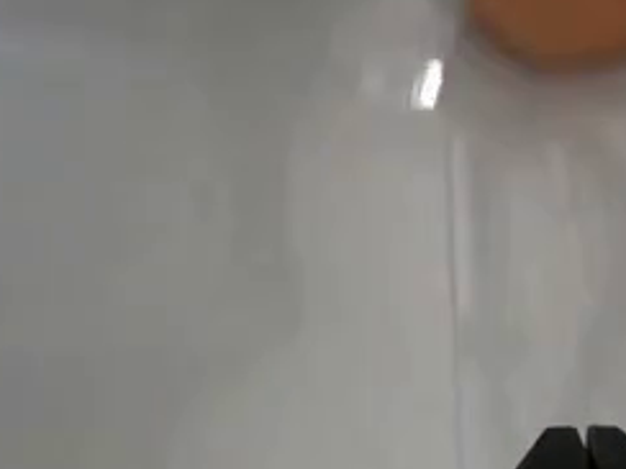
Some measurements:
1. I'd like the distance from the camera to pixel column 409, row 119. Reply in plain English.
Looks like 44.6 cm.
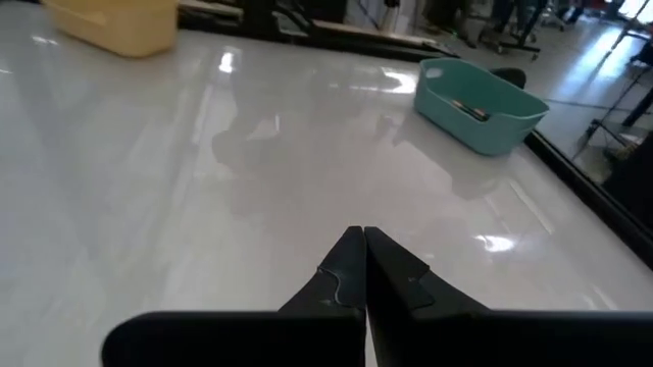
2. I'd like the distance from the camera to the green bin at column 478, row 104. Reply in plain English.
Looks like 48.2 cm.
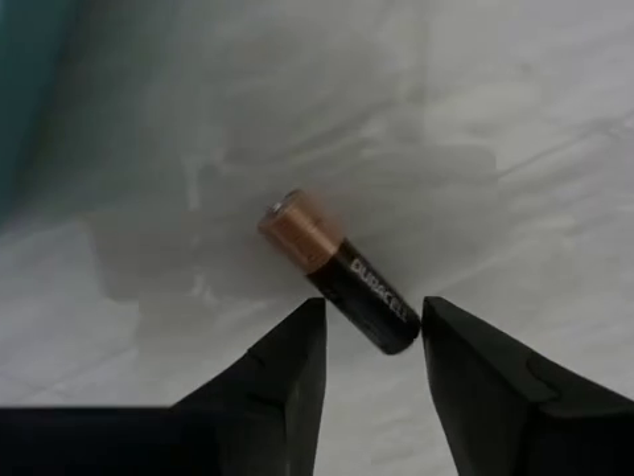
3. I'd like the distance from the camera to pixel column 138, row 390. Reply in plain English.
Looks like 12.0 cm.
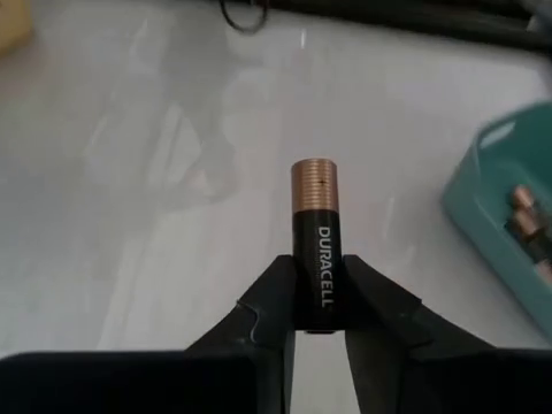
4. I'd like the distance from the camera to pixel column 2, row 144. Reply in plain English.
Looks like 26.5 cm.
